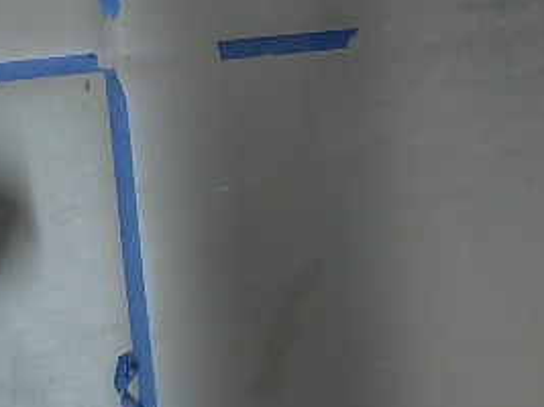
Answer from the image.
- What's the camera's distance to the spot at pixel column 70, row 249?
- 0.506 m
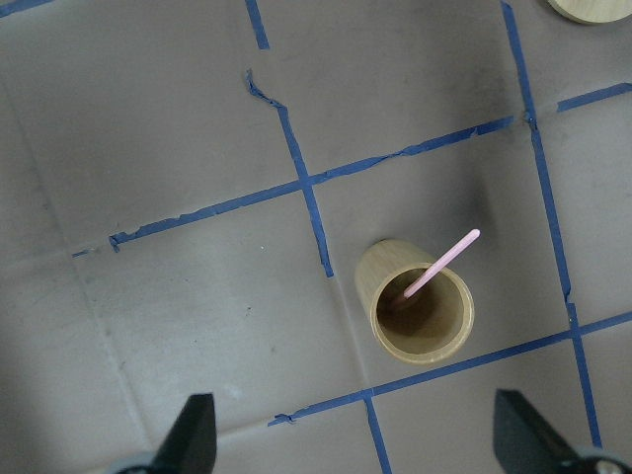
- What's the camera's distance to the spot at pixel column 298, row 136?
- 0.455 m
